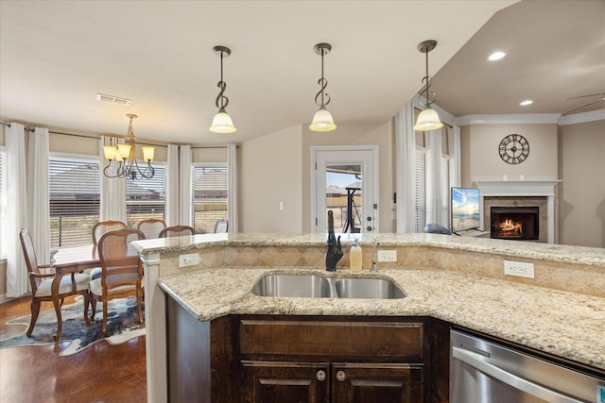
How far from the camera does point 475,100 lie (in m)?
4.63

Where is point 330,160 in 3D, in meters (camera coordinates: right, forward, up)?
(0.41, 4.16, 0.60)

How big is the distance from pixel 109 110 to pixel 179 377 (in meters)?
3.43

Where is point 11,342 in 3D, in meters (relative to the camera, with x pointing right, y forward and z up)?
(-2.81, 2.73, -1.36)

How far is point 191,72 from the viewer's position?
8.25 feet

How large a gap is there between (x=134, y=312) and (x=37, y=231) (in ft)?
6.83

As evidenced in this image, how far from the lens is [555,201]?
5.61 m

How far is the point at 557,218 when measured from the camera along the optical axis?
18.6 ft

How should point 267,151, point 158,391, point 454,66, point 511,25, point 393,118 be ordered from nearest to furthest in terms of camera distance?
point 158,391 < point 511,25 < point 454,66 < point 393,118 < point 267,151

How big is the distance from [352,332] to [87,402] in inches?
79.5

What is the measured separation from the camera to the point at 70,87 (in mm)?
2822

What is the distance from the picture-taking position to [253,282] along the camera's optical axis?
5.10 feet

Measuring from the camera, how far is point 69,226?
4.44 metres

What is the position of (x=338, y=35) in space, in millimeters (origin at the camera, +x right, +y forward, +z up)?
(253, 1970, 1158)

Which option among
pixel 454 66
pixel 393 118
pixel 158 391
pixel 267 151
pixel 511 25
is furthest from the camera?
pixel 267 151

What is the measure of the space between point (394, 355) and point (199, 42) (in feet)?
7.48

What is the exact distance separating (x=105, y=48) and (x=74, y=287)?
2.34 meters

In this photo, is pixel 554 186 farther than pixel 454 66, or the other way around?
pixel 554 186

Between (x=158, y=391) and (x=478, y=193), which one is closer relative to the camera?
(x=158, y=391)

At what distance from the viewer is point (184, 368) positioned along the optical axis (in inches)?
55.2

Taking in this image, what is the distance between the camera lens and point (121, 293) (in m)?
2.94

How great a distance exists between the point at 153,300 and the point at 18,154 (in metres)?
3.98

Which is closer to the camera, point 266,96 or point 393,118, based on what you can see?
point 266,96
